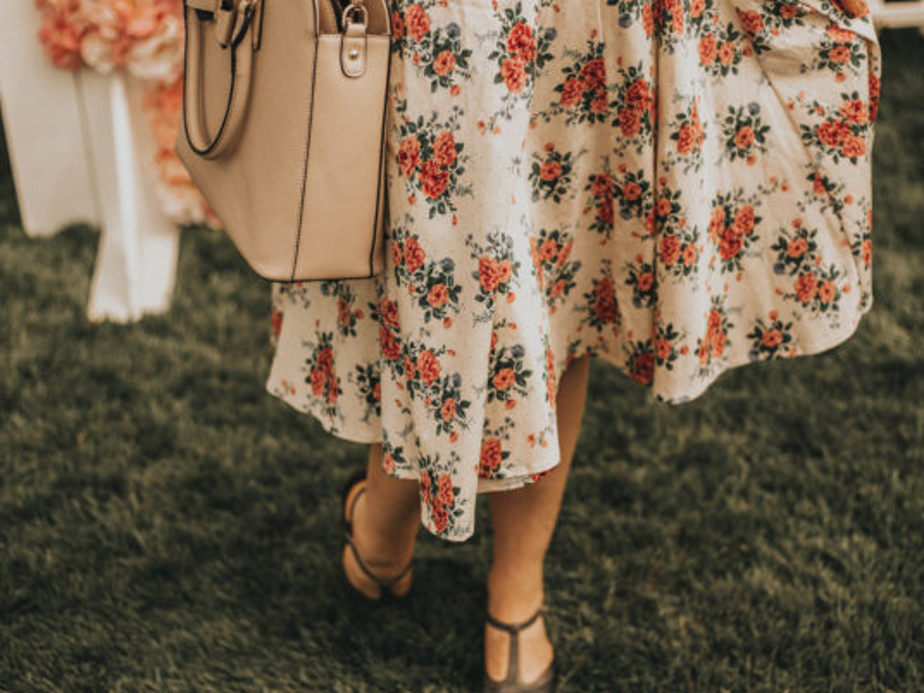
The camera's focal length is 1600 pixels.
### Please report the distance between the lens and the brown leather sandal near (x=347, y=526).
It's roughly 200.0 cm from the lens.

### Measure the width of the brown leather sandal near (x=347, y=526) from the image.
Something like 9.1 cm.

